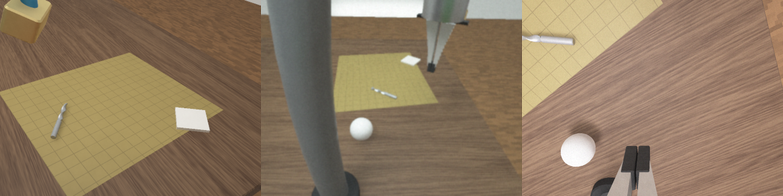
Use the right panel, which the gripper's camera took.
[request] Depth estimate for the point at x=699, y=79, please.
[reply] Approximately 27.2 cm
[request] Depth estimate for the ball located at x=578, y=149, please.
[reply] Approximately 27.1 cm
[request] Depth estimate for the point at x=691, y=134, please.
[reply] Approximately 31.7 cm
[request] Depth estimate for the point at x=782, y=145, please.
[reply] Approximately 32.6 cm
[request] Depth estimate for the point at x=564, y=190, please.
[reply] Approximately 38.2 cm
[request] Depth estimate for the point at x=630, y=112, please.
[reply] Approximately 29.8 cm
